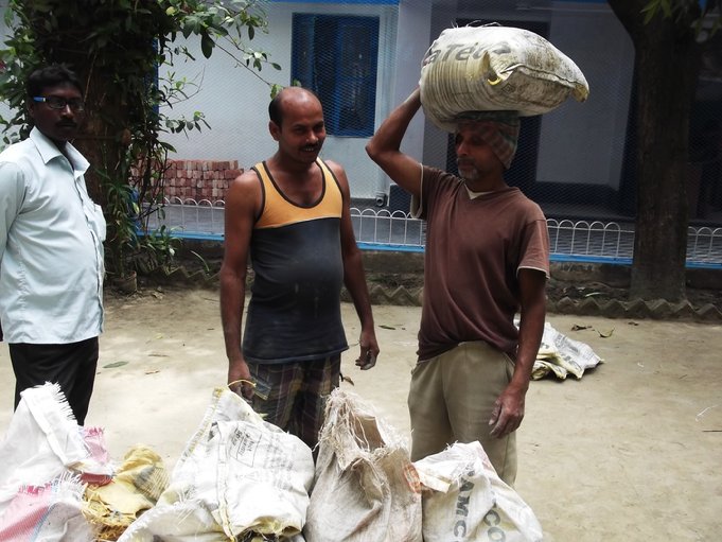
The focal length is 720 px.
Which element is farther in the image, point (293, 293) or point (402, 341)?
point (402, 341)

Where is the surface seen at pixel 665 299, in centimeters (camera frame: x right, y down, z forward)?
(265, 25, 627)

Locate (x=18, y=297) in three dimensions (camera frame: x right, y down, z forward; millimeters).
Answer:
(-1192, 92, 2502)

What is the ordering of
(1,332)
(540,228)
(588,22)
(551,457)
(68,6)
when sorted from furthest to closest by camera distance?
1. (588,22)
2. (68,6)
3. (551,457)
4. (1,332)
5. (540,228)

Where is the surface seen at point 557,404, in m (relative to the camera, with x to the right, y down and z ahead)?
(1.17, 0.79, 4.27)

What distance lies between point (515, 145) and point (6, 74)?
4.37 m

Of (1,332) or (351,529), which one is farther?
(1,332)

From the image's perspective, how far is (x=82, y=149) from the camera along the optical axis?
564 cm

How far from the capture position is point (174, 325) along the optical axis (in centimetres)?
555

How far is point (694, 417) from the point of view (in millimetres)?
4133

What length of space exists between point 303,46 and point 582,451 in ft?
18.6

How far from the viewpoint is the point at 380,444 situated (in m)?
1.68

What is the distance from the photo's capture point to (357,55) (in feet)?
25.5

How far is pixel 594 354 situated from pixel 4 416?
3.67 m

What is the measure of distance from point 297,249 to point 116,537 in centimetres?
111

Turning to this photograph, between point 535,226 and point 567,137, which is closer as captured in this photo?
point 535,226

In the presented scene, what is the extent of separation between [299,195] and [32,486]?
1.22 meters

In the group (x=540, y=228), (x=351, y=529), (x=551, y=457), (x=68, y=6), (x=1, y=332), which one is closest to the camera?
(x=351, y=529)

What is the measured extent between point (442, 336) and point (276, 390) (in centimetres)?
62

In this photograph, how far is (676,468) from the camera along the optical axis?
350cm

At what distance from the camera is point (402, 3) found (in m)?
7.54

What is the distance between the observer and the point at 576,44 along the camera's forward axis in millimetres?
8125

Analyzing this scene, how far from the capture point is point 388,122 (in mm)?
2438
